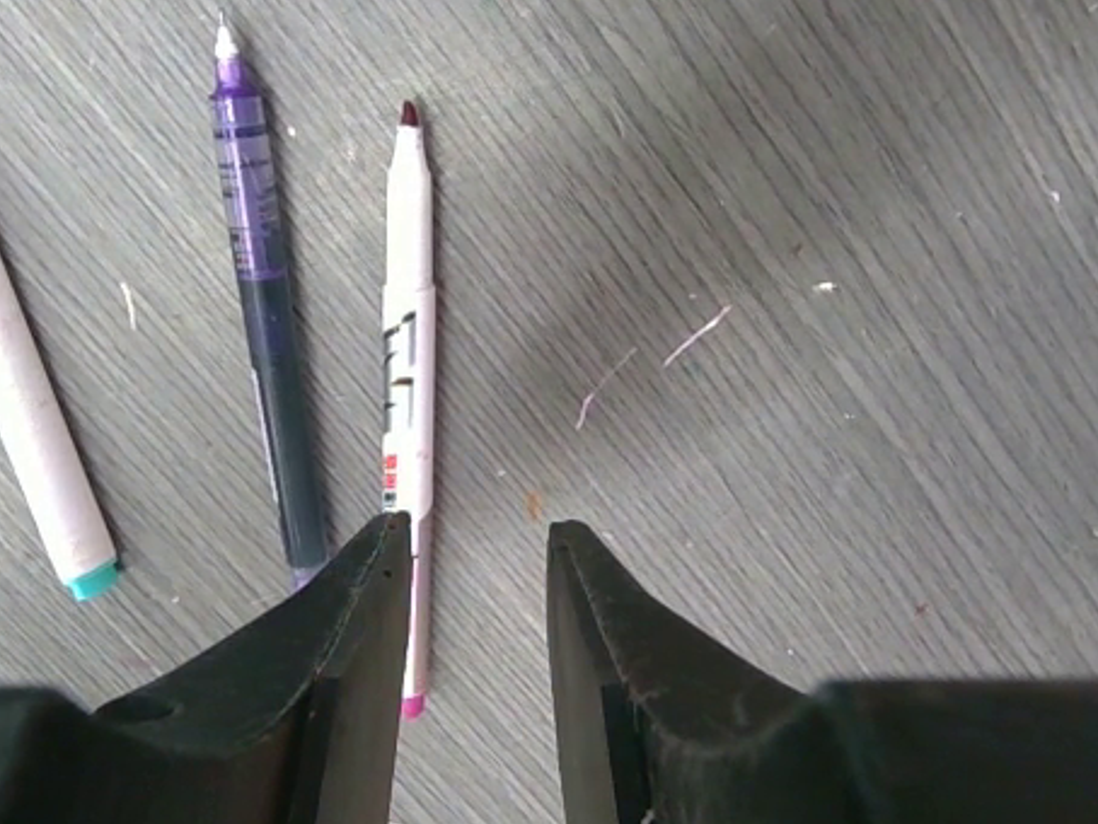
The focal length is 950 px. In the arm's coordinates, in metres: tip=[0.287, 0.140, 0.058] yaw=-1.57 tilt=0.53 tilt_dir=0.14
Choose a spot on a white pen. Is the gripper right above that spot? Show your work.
White pen: at (409, 194)
Going straight down, the gripper lands at: (499, 431)
Gap right in the image: about -0.016 m
Gap up in the image: about 0.048 m
Image right, in the arm's axes = (cos(yaw), sin(yaw)) = (cos(-1.57), sin(-1.57)) = (0.001, -1.000)
Image up, in the arm's axes = (-sin(yaw), cos(yaw)) = (1.000, 0.001)
Move = gap right * image right + gap up * image up = -0.016 * (0.001, -1.000) + 0.048 * (1.000, 0.001) = (0.048, 0.016) m
New position = tip + move = (0.287, 0.140) + (0.048, 0.016) = (0.335, 0.156) m
Length of the move = sqrt(0.048^2 + 0.016^2) = 0.051 m
Lined up (within 0.02 m)? 0.051 >= 0.02, so no
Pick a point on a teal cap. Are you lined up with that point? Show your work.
Teal cap: at (93, 583)
Going straight down, the gripper lands at: (499, 431)
Gap right in the image: about -0.090 m
Gap up in the image: about -0.038 m
Image right, in the arm's axes = (cos(yaw), sin(yaw)) = (cos(-1.57), sin(-1.57)) = (0.001, -1.000)
Image up, in the arm's axes = (-sin(yaw), cos(yaw)) = (1.000, 0.001)
Move = gap right * image right + gap up * image up = -0.090 * (0.001, -1.000) + (-0.038) * (1.000, 0.001) = (-0.038, 0.090) m
New position = tip + move = (0.287, 0.140) + (-0.038, 0.090) = (0.249, 0.230) m
Length of the move = sqrt((-0.038)^2 + 0.090^2) = 0.098 m
Lined up (within 0.02 m)? 0.098 >= 0.02, so no
